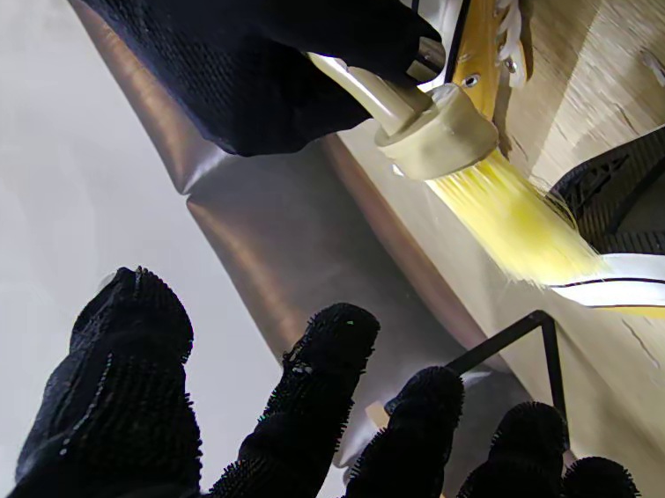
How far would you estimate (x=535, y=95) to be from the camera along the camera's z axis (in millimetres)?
270

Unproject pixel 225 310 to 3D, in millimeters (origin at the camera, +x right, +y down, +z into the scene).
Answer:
(-135, 78, 603)

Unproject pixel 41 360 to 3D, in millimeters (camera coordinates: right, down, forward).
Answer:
(-352, 135, 570)

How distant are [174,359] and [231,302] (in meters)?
0.539

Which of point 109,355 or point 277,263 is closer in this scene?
point 109,355

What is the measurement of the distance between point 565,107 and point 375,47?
153mm

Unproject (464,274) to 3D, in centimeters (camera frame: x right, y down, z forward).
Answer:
(14.0, 2.8, 51.4)

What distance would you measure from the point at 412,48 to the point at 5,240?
65.3 centimetres

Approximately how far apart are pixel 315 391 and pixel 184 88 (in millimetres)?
111

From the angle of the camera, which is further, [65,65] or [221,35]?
[65,65]

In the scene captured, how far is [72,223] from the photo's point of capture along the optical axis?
25.12 inches

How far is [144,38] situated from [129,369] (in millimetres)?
120

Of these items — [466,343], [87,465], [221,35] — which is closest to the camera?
[87,465]

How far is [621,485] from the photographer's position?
0.098 metres

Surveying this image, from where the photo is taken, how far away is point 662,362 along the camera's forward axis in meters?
0.285

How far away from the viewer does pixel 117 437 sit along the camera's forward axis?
0.215ft

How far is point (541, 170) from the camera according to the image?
30.0 cm

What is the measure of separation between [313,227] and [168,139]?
0.249m

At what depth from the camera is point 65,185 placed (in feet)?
2.156

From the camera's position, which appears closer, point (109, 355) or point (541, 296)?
point (109, 355)

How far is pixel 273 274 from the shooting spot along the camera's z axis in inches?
24.26

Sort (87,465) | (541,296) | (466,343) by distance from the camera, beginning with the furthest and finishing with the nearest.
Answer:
(466,343) > (541,296) > (87,465)

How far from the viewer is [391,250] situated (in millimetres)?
612
